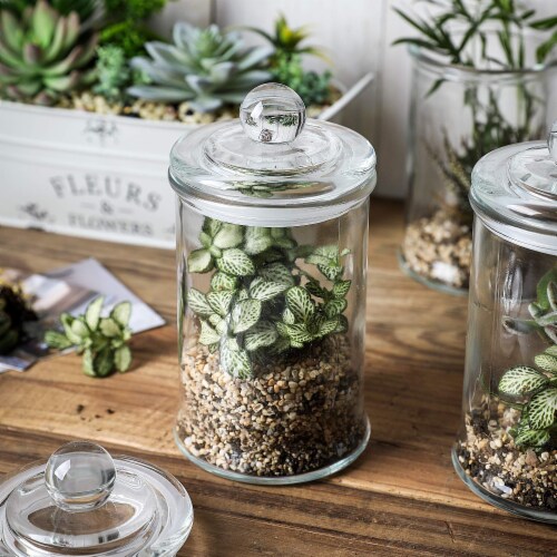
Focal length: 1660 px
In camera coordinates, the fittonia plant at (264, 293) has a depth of 86.6 centimeters.
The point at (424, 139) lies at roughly 113.4 centimeters from the camera.
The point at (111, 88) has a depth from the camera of 115.0 centimeters.
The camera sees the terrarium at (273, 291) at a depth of 86.6 centimeters.
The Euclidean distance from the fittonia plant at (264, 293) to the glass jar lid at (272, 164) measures 6.7 centimeters.
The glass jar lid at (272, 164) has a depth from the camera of 86.2 centimeters.
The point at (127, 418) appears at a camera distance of 96.6 centimeters.
